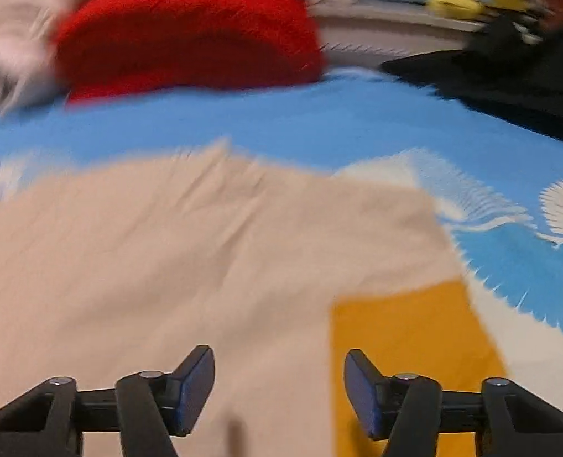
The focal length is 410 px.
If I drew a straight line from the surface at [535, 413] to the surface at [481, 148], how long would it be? Approx. 62.0 centimetres.
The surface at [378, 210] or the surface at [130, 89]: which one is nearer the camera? The surface at [378, 210].
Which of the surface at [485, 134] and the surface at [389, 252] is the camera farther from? The surface at [485, 134].
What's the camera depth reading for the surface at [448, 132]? Approx. 65.3 centimetres.
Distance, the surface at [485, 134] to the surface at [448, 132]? Approx. 7.6 centimetres.
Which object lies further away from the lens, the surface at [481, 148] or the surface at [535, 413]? The surface at [481, 148].
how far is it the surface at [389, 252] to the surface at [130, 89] Approx. 72.3 centimetres.
